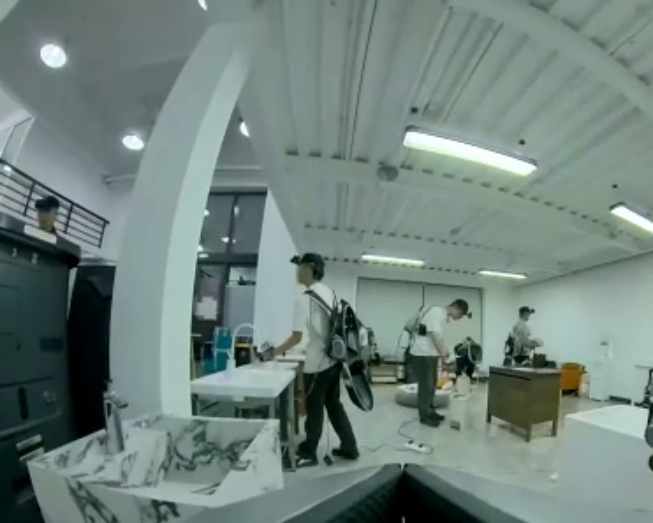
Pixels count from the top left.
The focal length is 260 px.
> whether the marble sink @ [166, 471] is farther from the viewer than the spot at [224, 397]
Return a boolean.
False
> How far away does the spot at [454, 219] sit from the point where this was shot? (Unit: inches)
144.6 inches
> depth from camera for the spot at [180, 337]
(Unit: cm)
97.8 centimeters
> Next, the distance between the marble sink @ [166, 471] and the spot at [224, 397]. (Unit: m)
0.724 meters
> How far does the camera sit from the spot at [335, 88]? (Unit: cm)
207.8 centimeters
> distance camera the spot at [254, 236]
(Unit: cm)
660.4 centimeters
